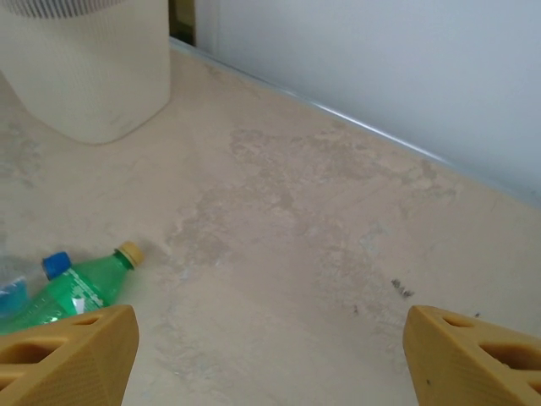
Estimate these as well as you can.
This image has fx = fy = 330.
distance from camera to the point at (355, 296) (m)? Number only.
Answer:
0.422
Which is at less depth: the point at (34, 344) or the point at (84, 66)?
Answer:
point at (34, 344)
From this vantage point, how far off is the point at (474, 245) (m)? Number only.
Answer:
0.495
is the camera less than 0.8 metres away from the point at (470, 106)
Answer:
Yes.
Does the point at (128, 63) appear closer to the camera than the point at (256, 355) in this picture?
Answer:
No.
